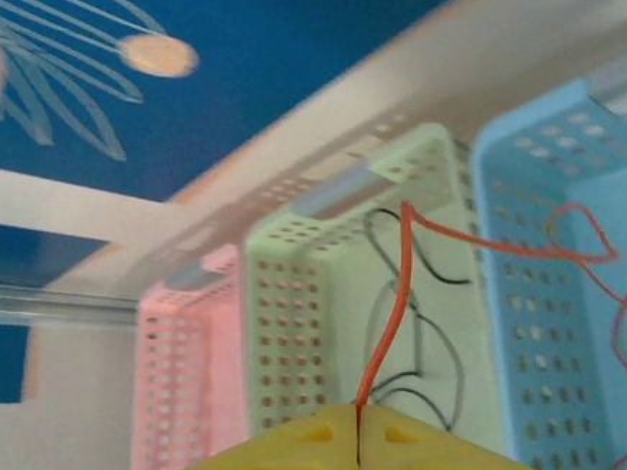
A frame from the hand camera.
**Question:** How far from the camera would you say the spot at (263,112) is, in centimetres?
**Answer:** 34.7 cm

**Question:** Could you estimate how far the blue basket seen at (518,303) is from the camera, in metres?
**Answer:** 0.270 m

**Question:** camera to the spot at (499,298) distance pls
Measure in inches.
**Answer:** 10.3 in

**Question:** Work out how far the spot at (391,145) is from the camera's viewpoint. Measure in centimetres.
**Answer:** 33.5 cm

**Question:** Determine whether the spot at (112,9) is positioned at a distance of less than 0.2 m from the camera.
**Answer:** No

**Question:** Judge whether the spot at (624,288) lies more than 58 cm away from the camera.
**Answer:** No

